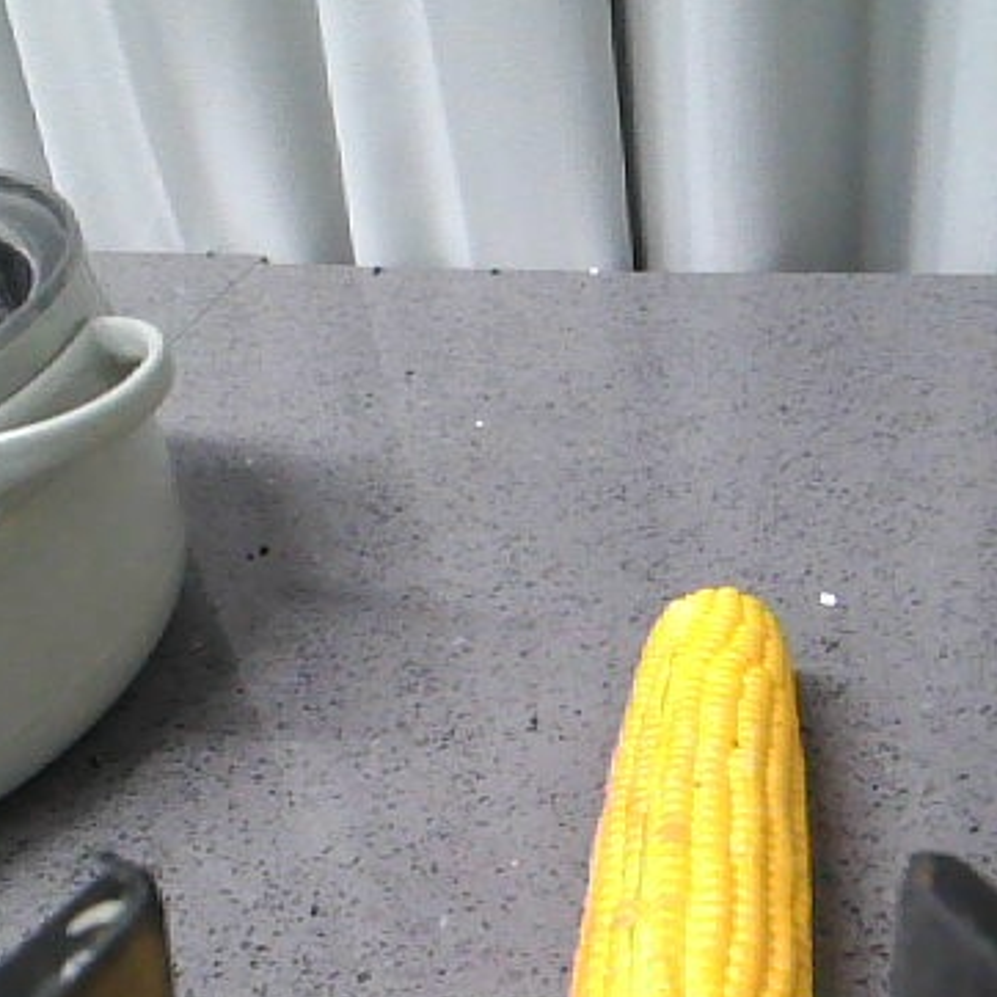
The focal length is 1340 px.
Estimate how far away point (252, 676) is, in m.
0.44
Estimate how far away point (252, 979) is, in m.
0.34
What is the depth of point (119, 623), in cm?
40.1
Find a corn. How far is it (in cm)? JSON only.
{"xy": [689, 984], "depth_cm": 27.2}
